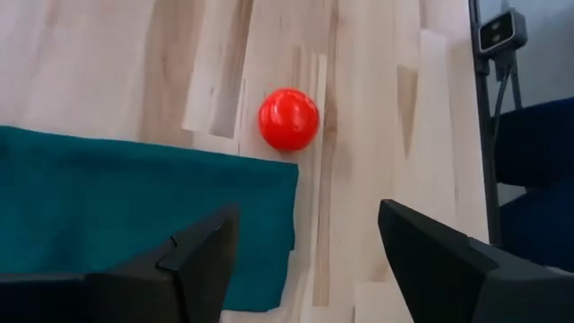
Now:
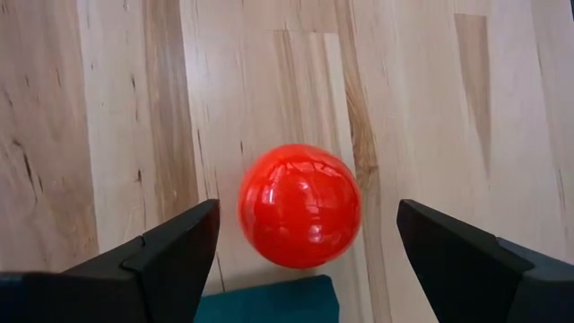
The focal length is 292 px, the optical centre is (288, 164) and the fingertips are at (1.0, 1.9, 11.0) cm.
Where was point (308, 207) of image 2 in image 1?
[294, 119]
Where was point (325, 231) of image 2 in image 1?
[300, 134]
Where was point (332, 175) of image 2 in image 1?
[310, 107]
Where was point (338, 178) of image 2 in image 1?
[313, 111]
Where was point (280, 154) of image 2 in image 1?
[286, 92]
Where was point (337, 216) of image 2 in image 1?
[308, 126]
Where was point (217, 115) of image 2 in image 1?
[256, 76]
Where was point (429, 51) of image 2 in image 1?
[378, 80]
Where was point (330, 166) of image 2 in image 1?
[311, 102]
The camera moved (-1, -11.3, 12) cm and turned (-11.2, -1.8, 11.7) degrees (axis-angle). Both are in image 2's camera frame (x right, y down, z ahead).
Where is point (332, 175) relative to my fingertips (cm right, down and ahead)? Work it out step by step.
In image 1: (310, 107)
Lens distortion: small
Corrected for the turn = (310, 107) rotated by (11.2, 1.8, -11.7) degrees = (302, 40)
Parallax in y = 40 − 175 = -135 px
Pixels from centre = 40 − 164 = -124 px
Depth = (focal length × move down − pixels from centre × move ahead) / parallax = (292 × (-11.3) − (-124) × 12) / (-135) = (-3299.6 − (-1488)) / (-135) = -1811.6 / (-135) = 13.4 cm
Right of the camera = (x − centre x) × depth / focal length = (332 − 288) × 13.4 / 292 = 2.0 cm
Down from the camera = (y − centre y) × depth / focal length = (175 − 164) × 13.4 / 292 = 0.5 cm
From the fingertips = (right, down, depth) − fingertips = (2.0, 0.5, 13.4) − (1.0, 1.9, 11.0) = (1.0, -1.4, 2.4) cm
Would the fingertips close on that exact spot? no
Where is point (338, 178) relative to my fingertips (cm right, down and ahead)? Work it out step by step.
In image 1: (313, 111)
Lens distortion: small
Corrected for the turn = (313, 111) rotated by (11.2, 1.8, -11.7) degrees = (306, 44)
Parallax in y = 44 − 178 = -134 px
Pixels from centre = 44 − 164 = -120 px
Depth = (focal length × move down − pixels from centre × move ahead) / parallax = (292 × (-11.3) − (-120) × 12) / (-134) = (-3299.6 − (-1440)) / (-134) = -1859.6 / (-134) = 13.9 cm
Right of the camera = (x − centre x) × depth / focal length = (338 − 288) × 13.9 / 292 = 2.4 cm
Down from the camera = (y − centre y) × depth / focal length = (178 − 164) × 13.9 / 292 = 0.7 cm
From the fingertips = (right, down, depth) − fingertips = (2.4, 0.7, 13.9) − (1.0, 1.9, 11.0) = (1.4, -1.2, 2.9) cm
Would the fingertips close on that exact spot? no
